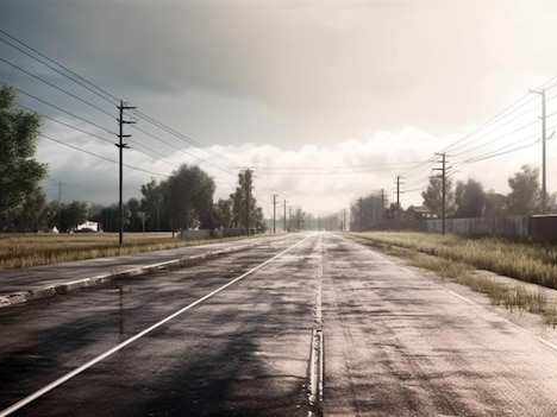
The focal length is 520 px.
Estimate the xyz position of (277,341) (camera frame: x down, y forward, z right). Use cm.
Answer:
(207, 805, 0)

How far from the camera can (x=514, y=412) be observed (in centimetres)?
465

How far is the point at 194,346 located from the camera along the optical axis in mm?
7784

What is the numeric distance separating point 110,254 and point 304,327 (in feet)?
80.0

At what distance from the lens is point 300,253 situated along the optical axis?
3623cm

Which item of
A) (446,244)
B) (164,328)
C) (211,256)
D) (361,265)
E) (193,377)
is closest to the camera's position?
(193,377)

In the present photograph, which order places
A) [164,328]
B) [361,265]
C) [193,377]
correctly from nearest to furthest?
[193,377] → [164,328] → [361,265]

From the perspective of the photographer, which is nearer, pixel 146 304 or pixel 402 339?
pixel 402 339

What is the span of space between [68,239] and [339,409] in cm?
7353

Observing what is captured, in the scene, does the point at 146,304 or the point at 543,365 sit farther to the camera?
the point at 146,304

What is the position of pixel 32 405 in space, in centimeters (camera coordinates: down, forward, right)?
(189, 515, -234)

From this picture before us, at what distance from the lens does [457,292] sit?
14.2 metres

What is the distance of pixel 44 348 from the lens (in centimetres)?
777

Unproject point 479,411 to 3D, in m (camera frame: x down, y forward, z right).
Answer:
(1.89, 4.69, 1.86)

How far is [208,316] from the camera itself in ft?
34.5

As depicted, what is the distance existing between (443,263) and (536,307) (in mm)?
13310

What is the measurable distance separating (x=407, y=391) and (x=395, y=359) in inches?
58.1

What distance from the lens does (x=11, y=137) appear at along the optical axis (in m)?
49.1

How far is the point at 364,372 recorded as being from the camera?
6.17 metres

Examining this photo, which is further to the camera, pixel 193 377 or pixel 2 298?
pixel 2 298

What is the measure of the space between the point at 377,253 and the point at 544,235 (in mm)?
10867

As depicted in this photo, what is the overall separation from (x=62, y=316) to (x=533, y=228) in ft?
108

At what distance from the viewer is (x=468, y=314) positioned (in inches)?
416
